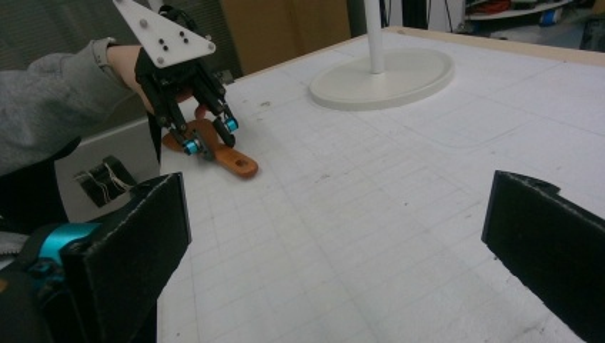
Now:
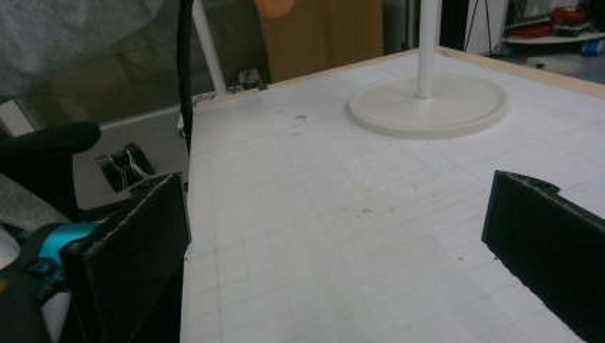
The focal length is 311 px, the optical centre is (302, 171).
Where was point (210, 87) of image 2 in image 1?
hidden
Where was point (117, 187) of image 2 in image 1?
[100, 202]
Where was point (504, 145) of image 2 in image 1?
[449, 105]
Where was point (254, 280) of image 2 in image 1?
[223, 248]
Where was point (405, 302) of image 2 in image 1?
[357, 245]
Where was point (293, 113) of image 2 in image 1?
[258, 101]
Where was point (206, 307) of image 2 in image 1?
[179, 276]
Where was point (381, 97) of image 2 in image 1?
[339, 77]
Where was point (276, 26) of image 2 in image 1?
[242, 24]
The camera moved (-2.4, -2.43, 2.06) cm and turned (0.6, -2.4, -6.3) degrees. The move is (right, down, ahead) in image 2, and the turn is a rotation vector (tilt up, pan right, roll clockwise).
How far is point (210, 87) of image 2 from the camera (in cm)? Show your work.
Match in image 1: hidden, so can't triangulate
Depth by eye ≈ 257.3 cm
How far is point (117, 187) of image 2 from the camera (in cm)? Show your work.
Match in image 1: (100, 202)
Lens distortion: small
Without the rotation = (100, 202) rotated by (-0.6, 2.4, 6.3) degrees = (116, 183)
Shift in y = 183 - 187 = -4 px, too small to triangulate
Depth by eye ≈ 174.2 cm
